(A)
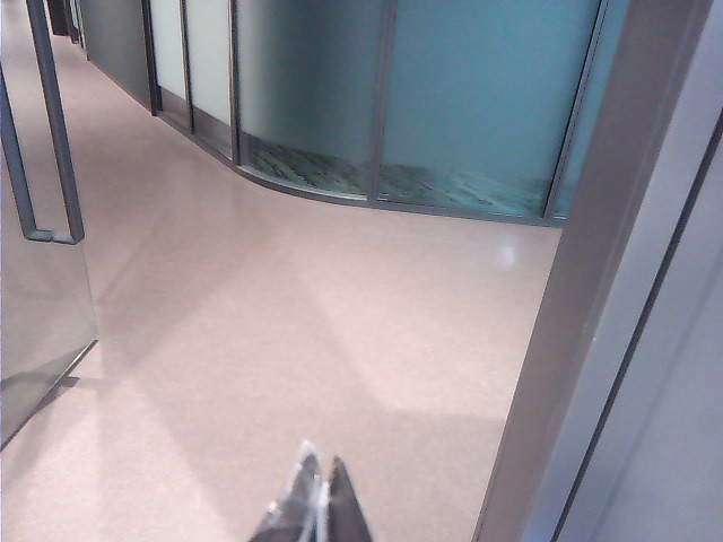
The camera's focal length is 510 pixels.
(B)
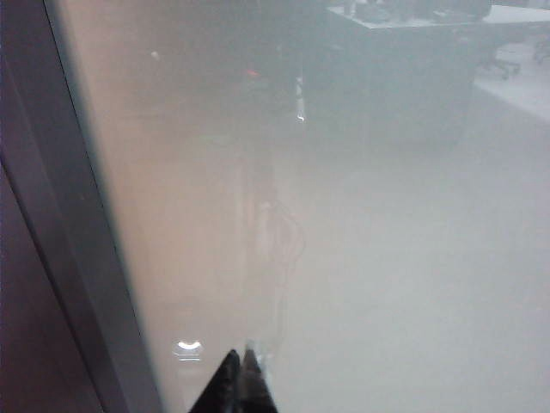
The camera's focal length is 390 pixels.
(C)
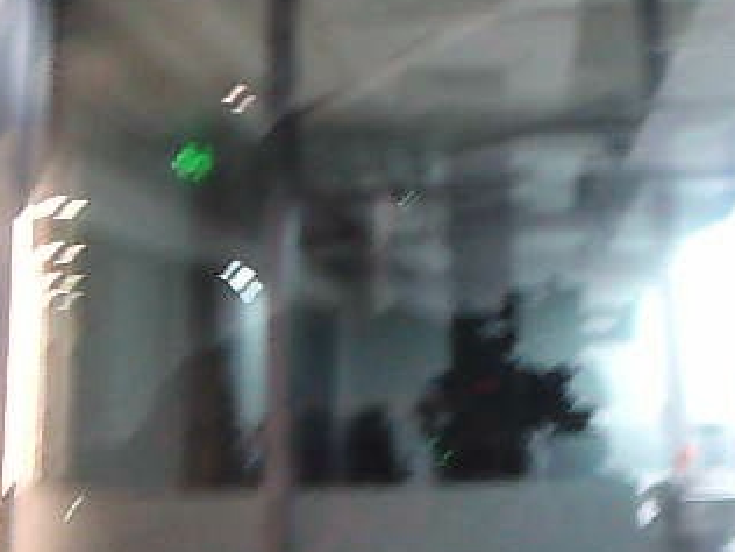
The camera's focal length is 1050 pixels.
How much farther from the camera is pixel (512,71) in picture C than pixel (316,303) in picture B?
2.29 metres.
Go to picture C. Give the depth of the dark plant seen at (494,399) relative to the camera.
2.66 metres.
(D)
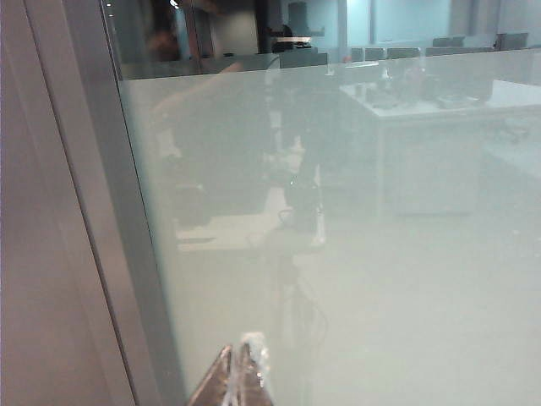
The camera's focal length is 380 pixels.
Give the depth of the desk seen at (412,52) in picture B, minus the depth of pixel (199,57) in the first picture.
-2.88 metres.
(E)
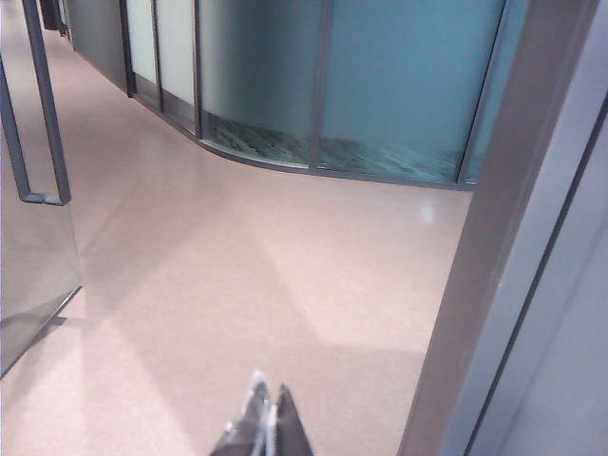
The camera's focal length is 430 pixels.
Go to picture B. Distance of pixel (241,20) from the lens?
0.28 metres.
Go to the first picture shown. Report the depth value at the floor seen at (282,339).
1.62 metres.
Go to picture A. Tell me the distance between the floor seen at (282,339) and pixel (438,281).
0.72 metres.
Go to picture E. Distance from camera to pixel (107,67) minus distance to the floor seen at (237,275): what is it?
2.55 metres.
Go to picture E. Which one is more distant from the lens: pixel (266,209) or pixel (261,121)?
Pixel (261,121).
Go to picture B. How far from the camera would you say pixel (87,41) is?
0.29 metres.
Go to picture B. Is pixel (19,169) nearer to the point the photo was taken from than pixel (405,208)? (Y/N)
Y.
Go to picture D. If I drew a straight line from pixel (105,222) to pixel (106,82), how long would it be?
0.12 metres.
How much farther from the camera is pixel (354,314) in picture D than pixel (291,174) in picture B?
0.09 metres.
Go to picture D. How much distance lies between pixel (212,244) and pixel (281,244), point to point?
0.07 metres.
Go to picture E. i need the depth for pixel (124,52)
3.75 metres.
